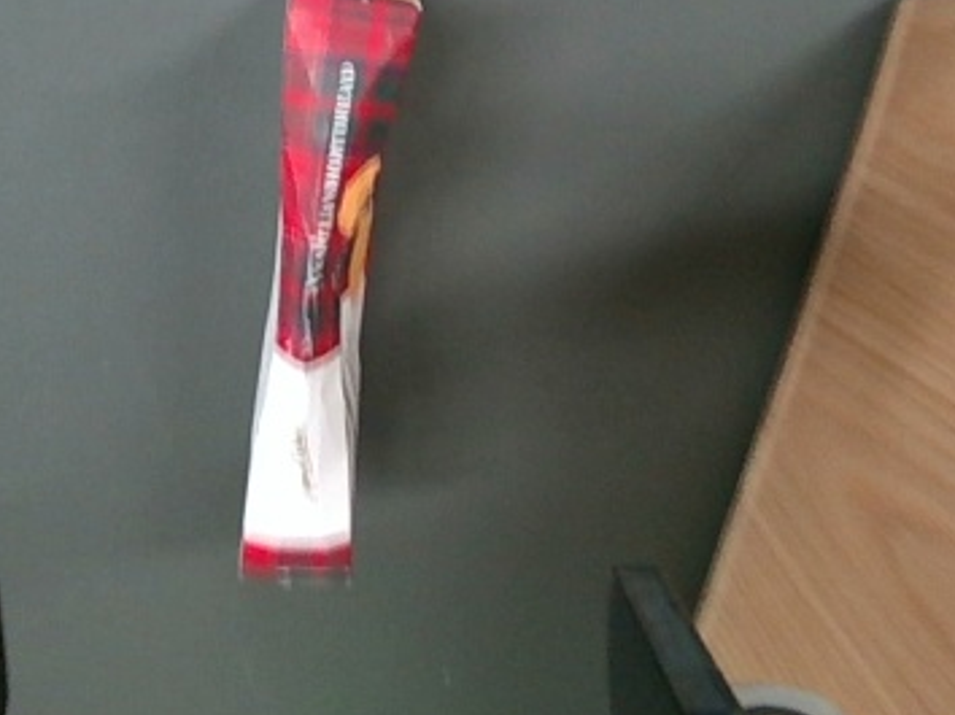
**Question:** Is it true that the part of the red cookie box seen at (325, 306) is anywhere but the left half of the image? Format: JSON
**Answer:** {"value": "no"}

**Question:** Suppose the picture is rotated 270 degrees counterclockwise. Is the red cookie box seen at (325, 306) then in the bottom or top half? Format: JSON
**Answer:** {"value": "top"}

